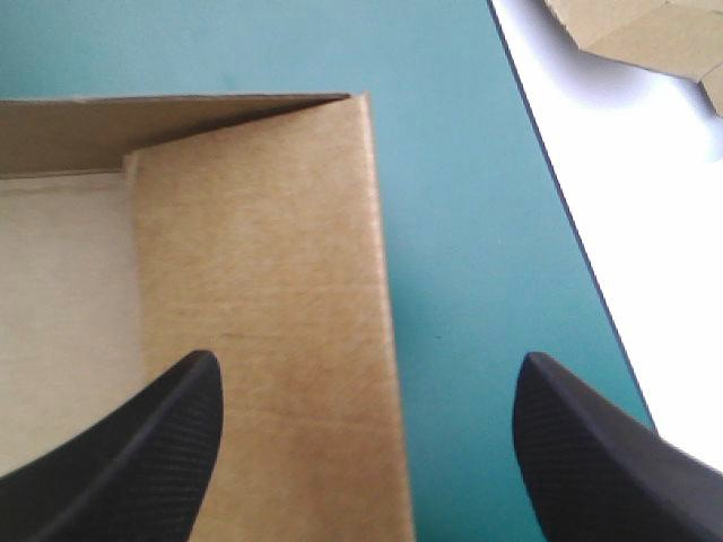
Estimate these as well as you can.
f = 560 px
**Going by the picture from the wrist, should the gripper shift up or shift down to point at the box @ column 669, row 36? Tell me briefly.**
Up, in its own frame.

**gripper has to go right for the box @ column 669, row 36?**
Yes.

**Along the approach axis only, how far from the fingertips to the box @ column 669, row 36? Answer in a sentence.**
It's 23 cm.

